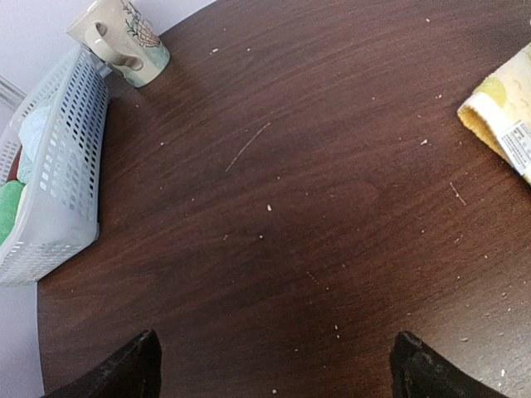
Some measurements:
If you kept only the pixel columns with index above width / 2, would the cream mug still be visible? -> No
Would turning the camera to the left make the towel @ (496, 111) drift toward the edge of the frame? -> Yes
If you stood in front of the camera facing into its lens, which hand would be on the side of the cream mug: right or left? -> Right
